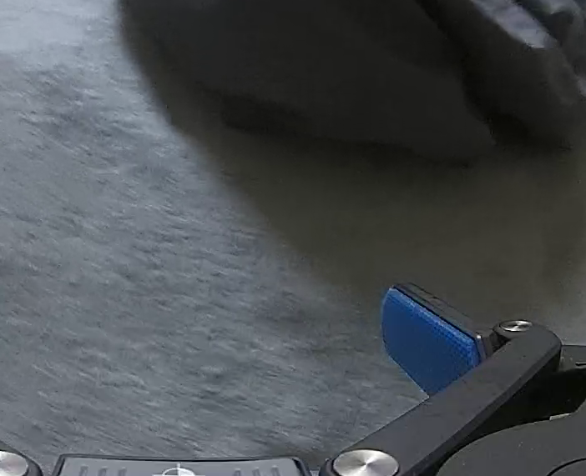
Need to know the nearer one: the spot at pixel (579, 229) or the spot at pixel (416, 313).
The spot at pixel (416, 313)
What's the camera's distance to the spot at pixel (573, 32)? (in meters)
~0.319 metres
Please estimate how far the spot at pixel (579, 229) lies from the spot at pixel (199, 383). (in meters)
~0.203 metres
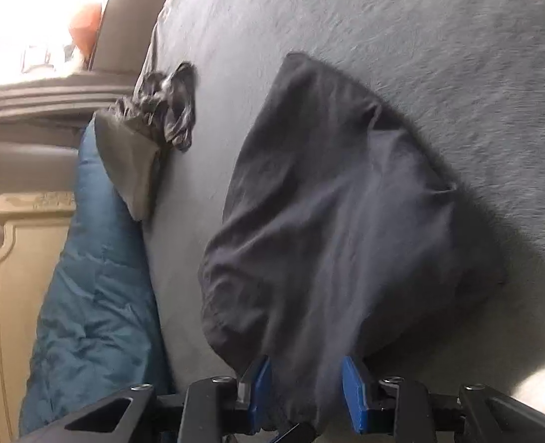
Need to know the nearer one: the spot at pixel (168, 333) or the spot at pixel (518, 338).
The spot at pixel (518, 338)
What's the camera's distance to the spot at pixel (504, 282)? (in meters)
~0.170 metres
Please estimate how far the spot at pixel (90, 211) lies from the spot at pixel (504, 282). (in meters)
~0.918 metres
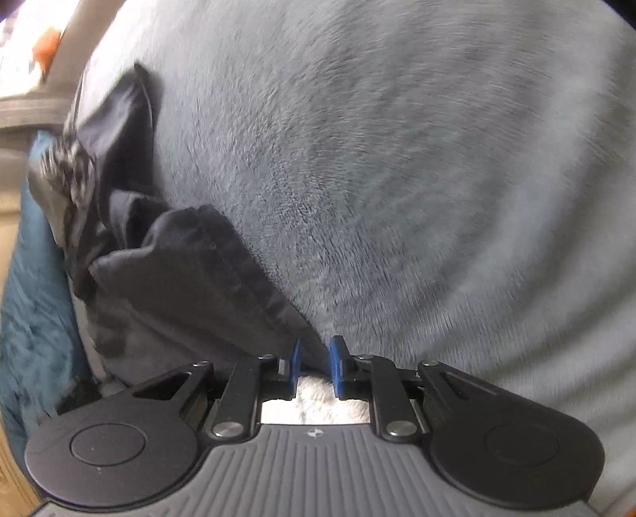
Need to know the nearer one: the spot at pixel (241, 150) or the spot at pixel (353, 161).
The spot at pixel (353, 161)
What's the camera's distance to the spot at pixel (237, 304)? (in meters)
~0.216 metres
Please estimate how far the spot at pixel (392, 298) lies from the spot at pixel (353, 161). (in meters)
~0.080 metres
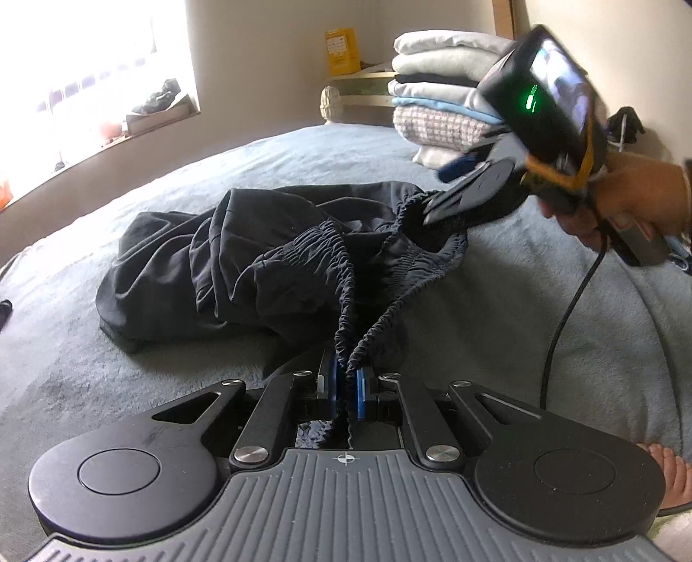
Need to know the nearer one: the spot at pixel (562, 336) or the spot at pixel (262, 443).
The spot at pixel (262, 443)
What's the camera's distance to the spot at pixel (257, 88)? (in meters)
~1.279 metres
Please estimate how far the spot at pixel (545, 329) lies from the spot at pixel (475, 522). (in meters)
~0.196 metres
